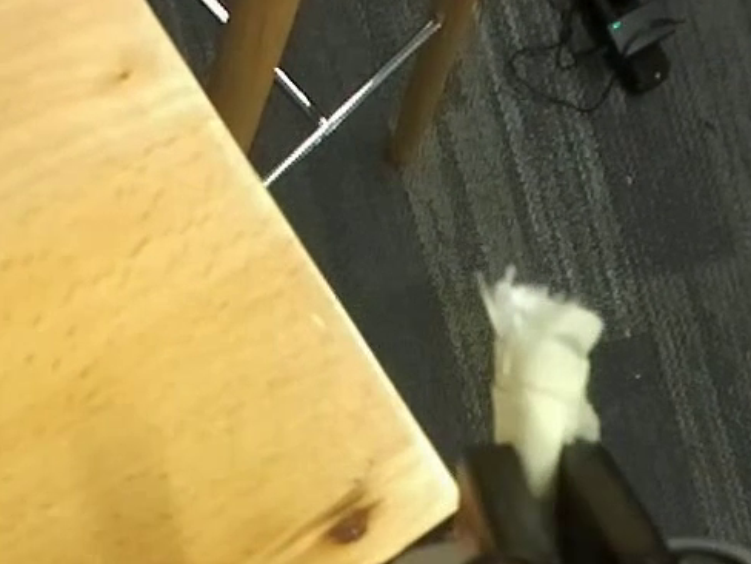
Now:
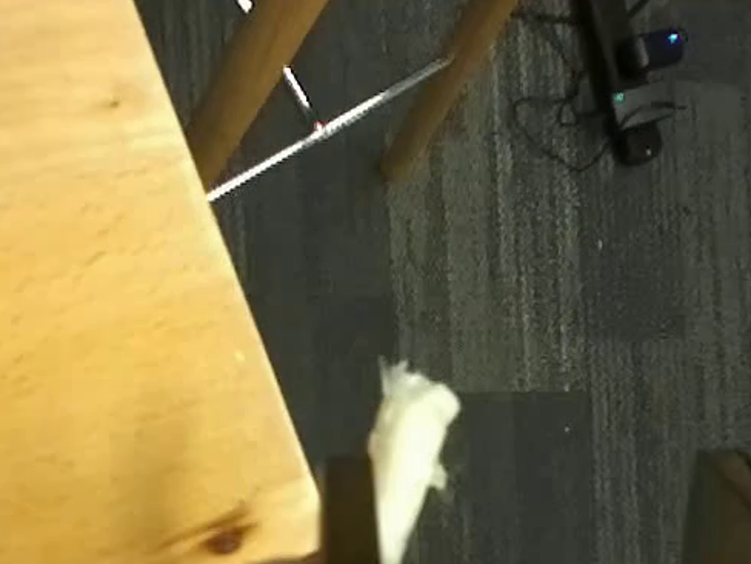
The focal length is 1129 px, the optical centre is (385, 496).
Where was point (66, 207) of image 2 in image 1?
[99, 198]
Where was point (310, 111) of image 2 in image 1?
[310, 108]
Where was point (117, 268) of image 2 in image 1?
[168, 253]
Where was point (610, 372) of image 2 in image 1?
[668, 307]
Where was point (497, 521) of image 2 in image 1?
hidden
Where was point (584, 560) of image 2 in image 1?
[684, 503]
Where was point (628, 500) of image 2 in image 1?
[716, 432]
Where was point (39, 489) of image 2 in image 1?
[137, 512]
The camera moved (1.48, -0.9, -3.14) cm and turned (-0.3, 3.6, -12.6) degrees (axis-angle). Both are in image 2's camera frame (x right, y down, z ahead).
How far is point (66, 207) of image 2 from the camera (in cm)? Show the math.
Match in image 1: (99, 198)
Lens distortion: small
Without the rotation = (99, 198) rotated by (0.3, -3.6, 12.6) degrees = (97, 123)
Disparity in y = 123 - 207 = -84 px
Pixels from centre = 123 - 496 = -373 px
Depth = (focal length * move down - pixels from centre * move ahead) / disparity = (1129 * (-0.9) - (-373) * (-3.14)) / (-84) = (-1016.1 - 1171.22) / (-84) = -2187.32 / (-84) = 26.0 cm
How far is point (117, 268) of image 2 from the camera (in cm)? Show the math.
Match in image 1: (168, 253)
Lens distortion: small
Without the rotation = (168, 253) rotated by (0.3, -3.6, 12.6) degrees = (154, 194)
Disparity in y = 194 - 268 = -74 px
Pixels from centre = 194 - 496 = -302 px
Depth = (focal length * move down - pixels from centre * move ahead) / disparity = (1129 * (-0.9) - (-302) * (-3.14)) / (-74) = (-1016.1 - 948.28) / (-74) = -1964.38 / (-74) = 26.5 cm
